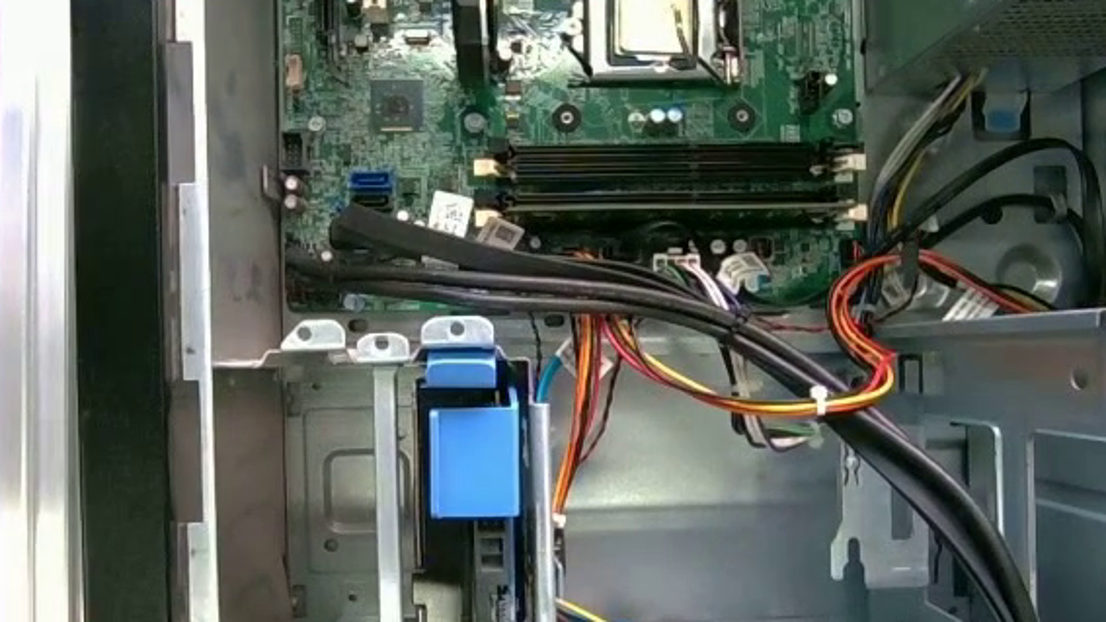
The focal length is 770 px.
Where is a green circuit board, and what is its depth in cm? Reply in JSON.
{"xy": [338, 90], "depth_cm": 32.6}
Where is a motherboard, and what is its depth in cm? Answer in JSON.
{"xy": [607, 67], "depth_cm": 32.4}
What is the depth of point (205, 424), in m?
0.174
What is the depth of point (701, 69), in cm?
32.4
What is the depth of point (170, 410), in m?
0.169
